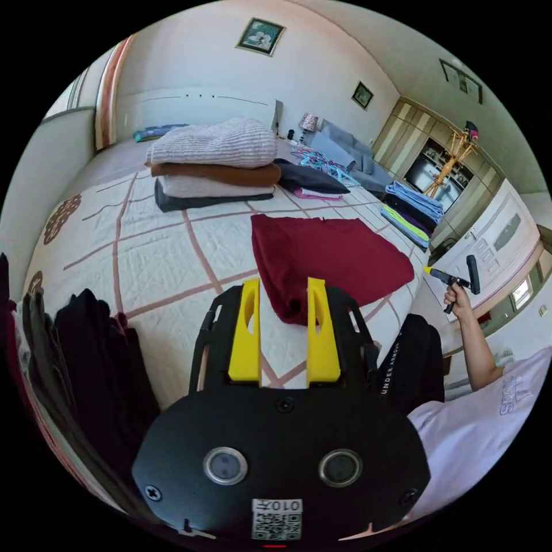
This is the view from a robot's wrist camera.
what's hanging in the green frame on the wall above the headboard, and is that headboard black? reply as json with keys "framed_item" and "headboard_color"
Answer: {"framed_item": "a picture", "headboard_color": "white, not black"}
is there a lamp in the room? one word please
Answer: yes
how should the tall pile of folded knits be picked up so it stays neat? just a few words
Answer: support it from underneath, keep level
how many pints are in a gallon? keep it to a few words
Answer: eight pints
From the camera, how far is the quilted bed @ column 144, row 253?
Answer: 28.4 cm.
